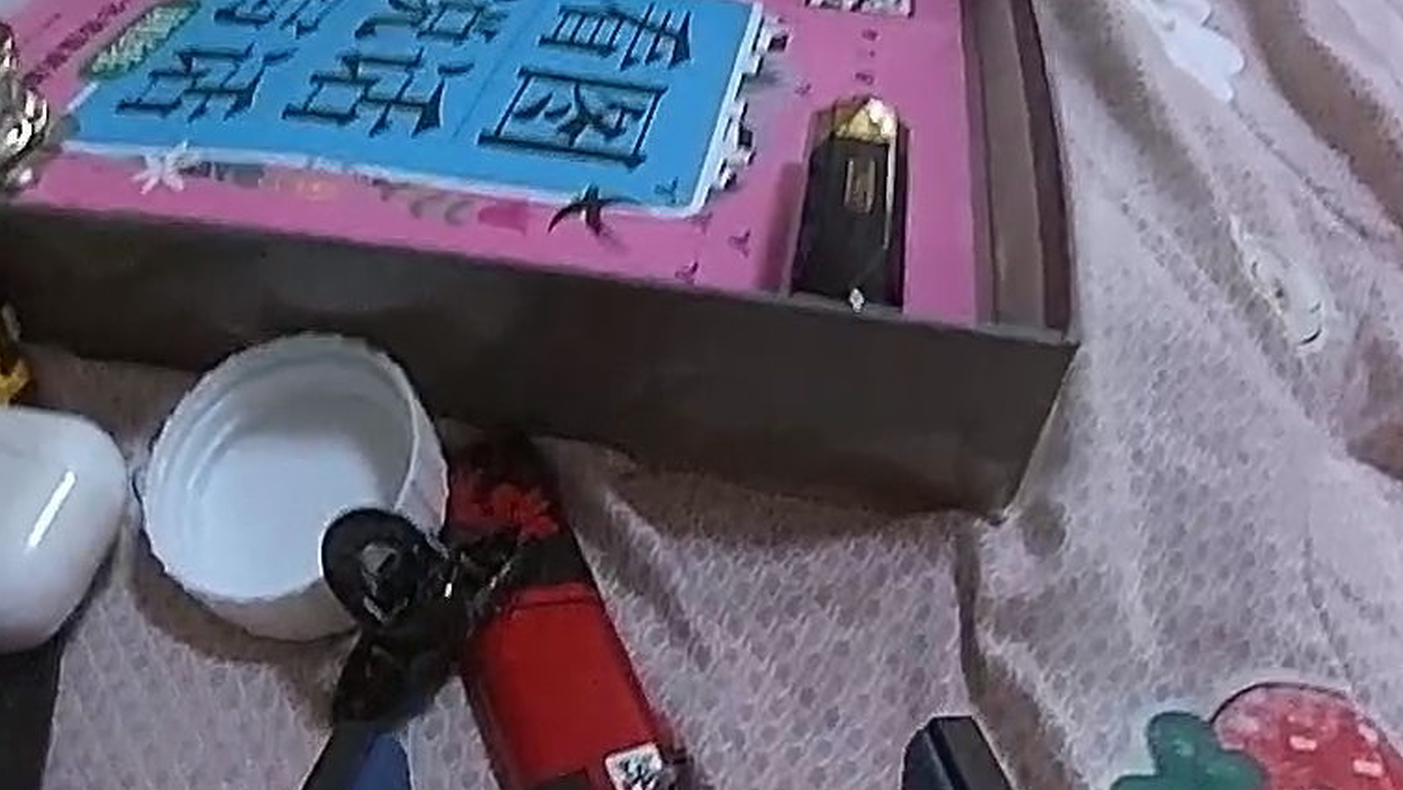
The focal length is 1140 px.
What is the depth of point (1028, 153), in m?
0.229
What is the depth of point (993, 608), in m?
0.179
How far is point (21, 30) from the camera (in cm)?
29.2
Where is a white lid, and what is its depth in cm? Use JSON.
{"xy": [307, 430], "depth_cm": 19.1}
